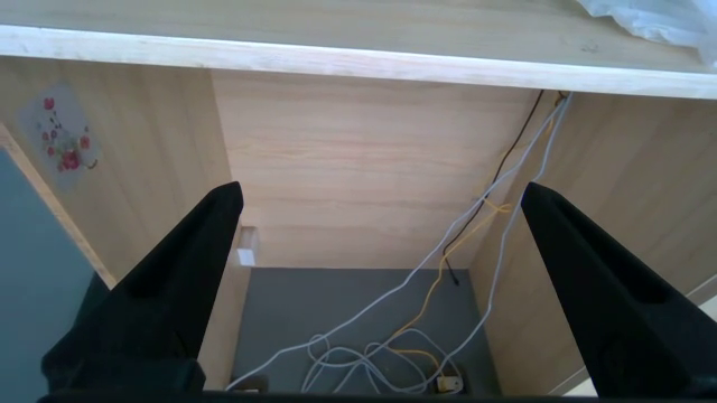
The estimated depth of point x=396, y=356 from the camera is 102.1 cm.
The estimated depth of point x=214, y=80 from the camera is 69.8 cm.
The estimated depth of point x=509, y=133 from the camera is 82.9 cm.
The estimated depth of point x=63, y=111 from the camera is 36.4 cm.
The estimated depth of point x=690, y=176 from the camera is 50.8 cm.
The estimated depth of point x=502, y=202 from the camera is 97.9 cm.
